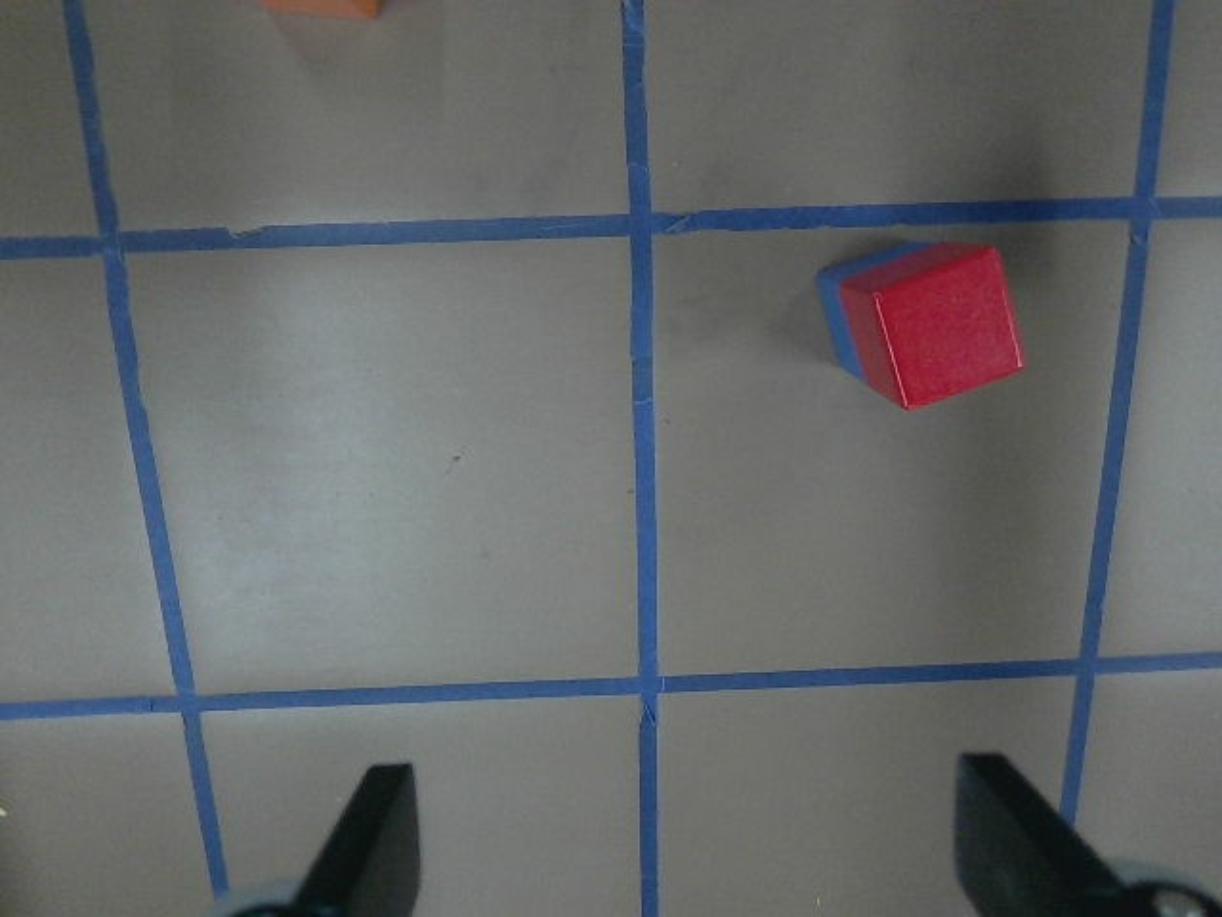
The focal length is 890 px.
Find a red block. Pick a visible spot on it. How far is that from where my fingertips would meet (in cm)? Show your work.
Where the fingertips would meet: at (680, 778), depth ≈ 16.0 cm
Red block: at (930, 316), depth ≈ 33.3 cm
Forward = object depth - fingertip depth = 33.3 - 16.0 = 17.3 cm
Right of the fingertips ≈ 10.7 cm
Down from the fingertips ≈ -11.1 cm
Distance = sqrt(forward^2 + right^2 + down^2) = sqrt(17.3^2 + 10.7^2 + (-11.1)^2) = 23.2 cm
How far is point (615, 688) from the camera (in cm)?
47.8
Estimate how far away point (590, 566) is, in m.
0.458
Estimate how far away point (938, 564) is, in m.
0.464
